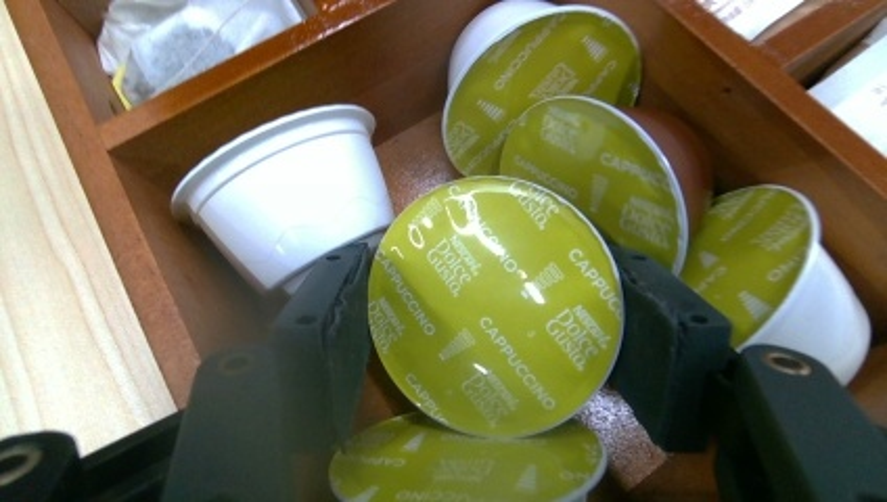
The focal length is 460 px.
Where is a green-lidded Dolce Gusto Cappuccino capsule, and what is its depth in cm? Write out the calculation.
Location: (530, 295)
Endpoints: (495, 176), (495, 436)
Span in the image = 436 - 176 = 260 px
Real span: about 4.7 cm
Depth = focal length * real span / span in the image = 460 * 4.7 / 260 = 8.3 cm
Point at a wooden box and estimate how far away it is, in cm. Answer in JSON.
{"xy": [365, 55], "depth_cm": 11.3}
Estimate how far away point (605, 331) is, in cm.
8.0
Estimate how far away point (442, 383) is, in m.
0.083
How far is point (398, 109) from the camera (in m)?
0.137
